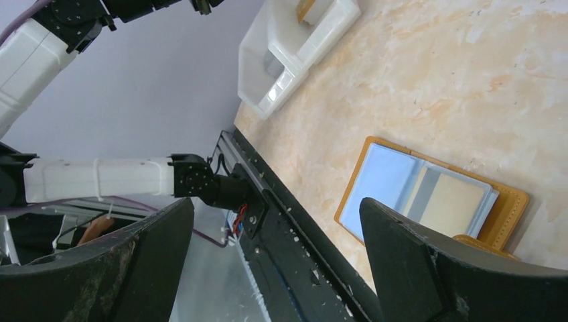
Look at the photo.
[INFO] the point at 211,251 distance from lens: 0.658 meters
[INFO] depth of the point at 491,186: 0.200 meters
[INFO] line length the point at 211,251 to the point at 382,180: 0.493 meters
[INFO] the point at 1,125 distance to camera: 0.369 meters
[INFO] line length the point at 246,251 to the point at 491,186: 0.398 meters
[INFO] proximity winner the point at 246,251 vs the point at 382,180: the point at 382,180
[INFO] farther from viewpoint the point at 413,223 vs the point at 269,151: the point at 269,151
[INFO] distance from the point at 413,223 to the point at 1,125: 0.494 meters
